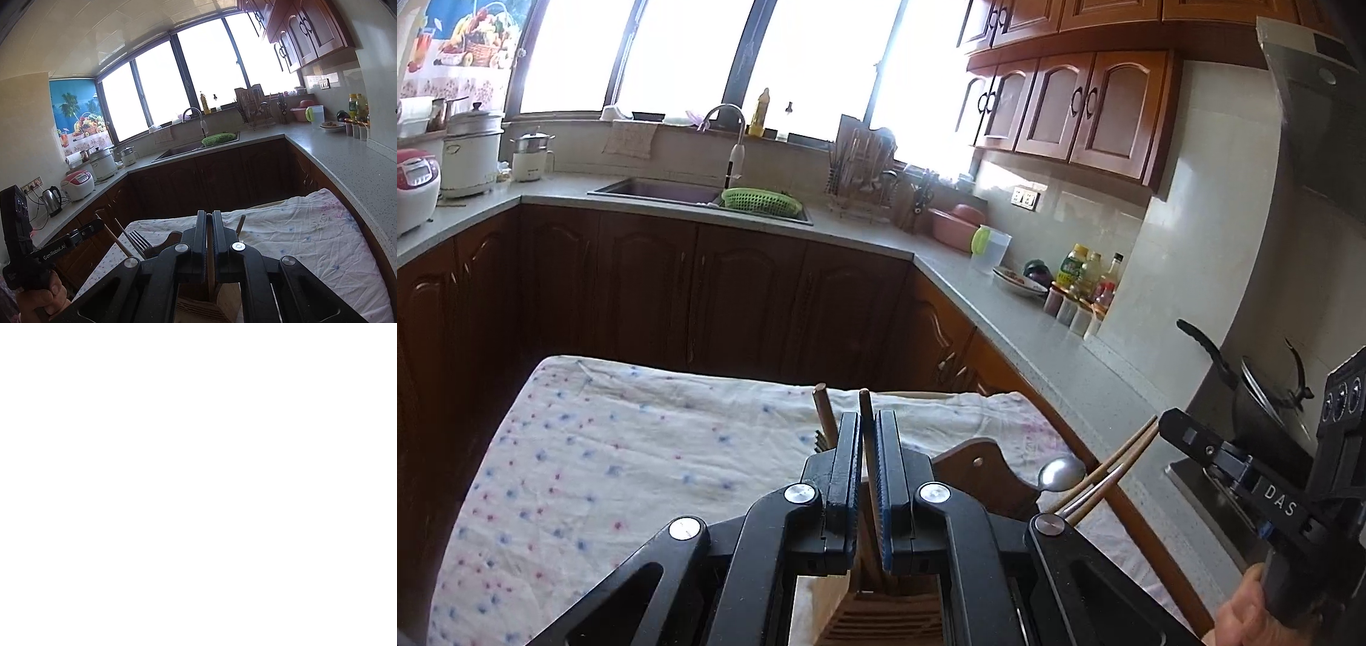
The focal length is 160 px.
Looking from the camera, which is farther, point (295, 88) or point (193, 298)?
point (295, 88)

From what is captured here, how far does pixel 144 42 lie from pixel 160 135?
1.332 meters

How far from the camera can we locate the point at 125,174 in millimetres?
1468

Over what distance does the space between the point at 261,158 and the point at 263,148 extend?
3.29 inches

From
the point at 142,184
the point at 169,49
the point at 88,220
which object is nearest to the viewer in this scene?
the point at 88,220

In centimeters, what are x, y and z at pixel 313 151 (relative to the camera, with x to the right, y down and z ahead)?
(52.1, -5.6, 61.2)

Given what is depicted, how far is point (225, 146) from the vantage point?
1.202m

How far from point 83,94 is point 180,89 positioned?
1409 mm

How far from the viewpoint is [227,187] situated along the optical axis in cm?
130.5

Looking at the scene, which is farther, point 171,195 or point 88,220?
point 171,195

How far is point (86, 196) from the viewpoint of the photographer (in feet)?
3.626

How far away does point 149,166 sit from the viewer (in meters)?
1.422

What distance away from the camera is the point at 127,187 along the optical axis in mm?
1453

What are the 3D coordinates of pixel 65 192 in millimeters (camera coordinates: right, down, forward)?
(-1129, 240, 1035)

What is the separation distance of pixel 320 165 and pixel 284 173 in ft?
2.234

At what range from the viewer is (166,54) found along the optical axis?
5.772 feet

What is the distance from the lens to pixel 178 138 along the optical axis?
1842mm

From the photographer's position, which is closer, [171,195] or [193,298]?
[193,298]

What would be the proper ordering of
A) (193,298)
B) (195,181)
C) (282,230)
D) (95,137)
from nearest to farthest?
(193,298)
(282,230)
(195,181)
(95,137)

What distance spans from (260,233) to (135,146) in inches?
77.90

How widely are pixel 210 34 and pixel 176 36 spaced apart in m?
0.424

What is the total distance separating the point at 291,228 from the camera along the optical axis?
0.344m

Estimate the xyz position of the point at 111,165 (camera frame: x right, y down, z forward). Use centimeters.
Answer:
(-90.3, 2.7, 152.5)
